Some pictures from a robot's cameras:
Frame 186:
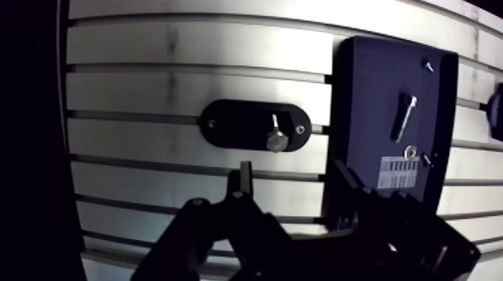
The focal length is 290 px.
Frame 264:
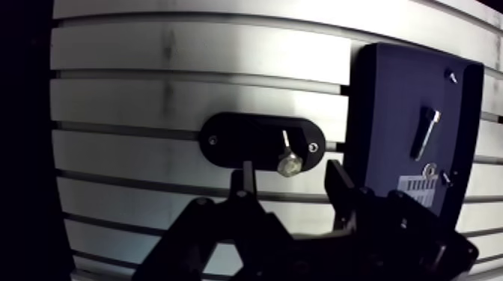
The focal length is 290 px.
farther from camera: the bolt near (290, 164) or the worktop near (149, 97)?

the worktop

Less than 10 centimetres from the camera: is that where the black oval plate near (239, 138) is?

no

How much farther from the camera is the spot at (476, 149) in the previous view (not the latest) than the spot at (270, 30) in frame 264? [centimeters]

5.9 centimetres

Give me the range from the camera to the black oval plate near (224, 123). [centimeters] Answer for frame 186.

26.1 centimetres

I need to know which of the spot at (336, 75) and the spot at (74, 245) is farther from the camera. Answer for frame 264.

the spot at (74, 245)

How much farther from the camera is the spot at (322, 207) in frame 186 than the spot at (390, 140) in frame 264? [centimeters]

6.1 centimetres

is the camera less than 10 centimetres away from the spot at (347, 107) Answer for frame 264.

no

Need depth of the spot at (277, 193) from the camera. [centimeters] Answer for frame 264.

25.8 centimetres

